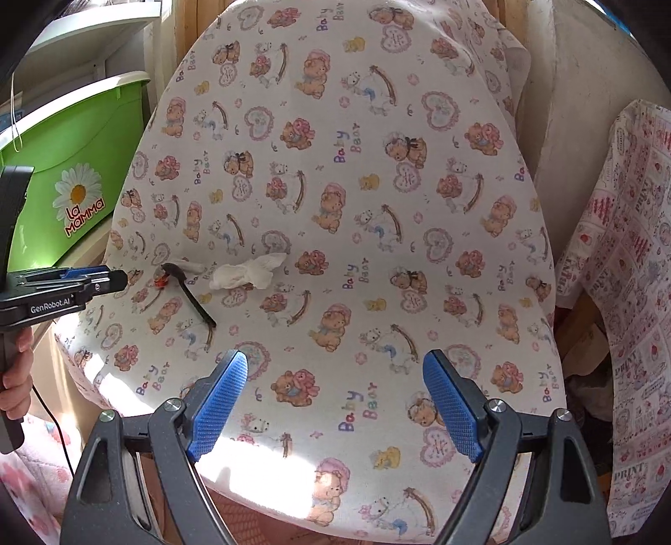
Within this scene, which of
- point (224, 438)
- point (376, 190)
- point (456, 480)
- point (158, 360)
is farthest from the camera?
point (376, 190)

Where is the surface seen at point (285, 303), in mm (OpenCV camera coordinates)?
(-45, 19, 230)

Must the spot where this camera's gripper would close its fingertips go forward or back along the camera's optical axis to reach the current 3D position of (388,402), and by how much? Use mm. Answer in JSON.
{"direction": "forward", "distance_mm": 32}

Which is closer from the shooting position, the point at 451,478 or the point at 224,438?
the point at 451,478

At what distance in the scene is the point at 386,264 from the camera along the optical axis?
0.257m

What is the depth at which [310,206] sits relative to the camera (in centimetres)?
24.3

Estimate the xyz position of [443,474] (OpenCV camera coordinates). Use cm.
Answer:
(6.8, 12.2, 11.9)

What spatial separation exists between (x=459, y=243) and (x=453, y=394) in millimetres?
201

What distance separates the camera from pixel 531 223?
0.635 ft

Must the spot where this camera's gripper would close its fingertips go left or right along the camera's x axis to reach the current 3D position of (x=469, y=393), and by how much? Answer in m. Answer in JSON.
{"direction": "right", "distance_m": 0.045}

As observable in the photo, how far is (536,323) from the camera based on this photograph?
8.01 inches

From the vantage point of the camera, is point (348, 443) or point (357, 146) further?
point (357, 146)

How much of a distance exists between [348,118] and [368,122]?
0.018 m

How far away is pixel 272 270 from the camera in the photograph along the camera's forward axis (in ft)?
0.860

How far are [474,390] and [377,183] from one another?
0.647 feet

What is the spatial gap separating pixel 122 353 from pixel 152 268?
0.426ft

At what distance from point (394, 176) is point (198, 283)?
22.7cm

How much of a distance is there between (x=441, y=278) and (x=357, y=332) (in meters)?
0.110

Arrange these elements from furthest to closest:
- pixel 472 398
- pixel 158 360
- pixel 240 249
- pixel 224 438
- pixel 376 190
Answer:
1. pixel 240 249
2. pixel 376 190
3. pixel 158 360
4. pixel 224 438
5. pixel 472 398

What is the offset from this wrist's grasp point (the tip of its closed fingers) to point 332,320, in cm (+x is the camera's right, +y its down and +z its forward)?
(-0.4, -0.4, 8.7)

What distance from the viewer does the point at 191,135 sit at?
221 mm

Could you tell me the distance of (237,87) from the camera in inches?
7.50

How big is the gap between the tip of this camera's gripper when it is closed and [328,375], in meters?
0.059

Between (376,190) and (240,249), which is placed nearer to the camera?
(376,190)

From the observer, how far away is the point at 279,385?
17.2 cm

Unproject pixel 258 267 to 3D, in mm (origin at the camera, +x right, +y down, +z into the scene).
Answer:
(-74, -14, 240)

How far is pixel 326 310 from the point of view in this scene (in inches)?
8.84
